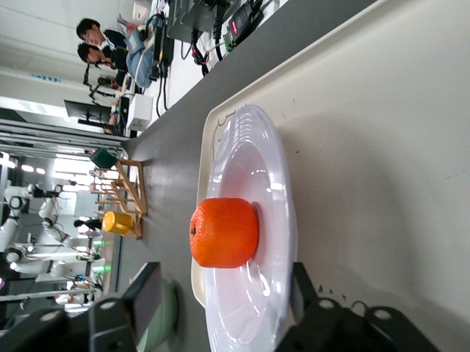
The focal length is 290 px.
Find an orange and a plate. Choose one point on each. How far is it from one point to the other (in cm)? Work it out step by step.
Orange: pixel (224, 231), depth ≈ 23.4 cm
Plate: pixel (257, 308), depth ≈ 23.0 cm
Offset across the image ≈ 6.8 cm
Depth offset = 23.4 − 23.0 = 0.4 cm
Straight-line distance = √(offset across the image² + depth offset²) = √(6.8² + 0.4²) = 6.8 cm
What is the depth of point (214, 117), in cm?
42.0
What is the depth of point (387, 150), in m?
0.169
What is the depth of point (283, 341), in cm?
8.5
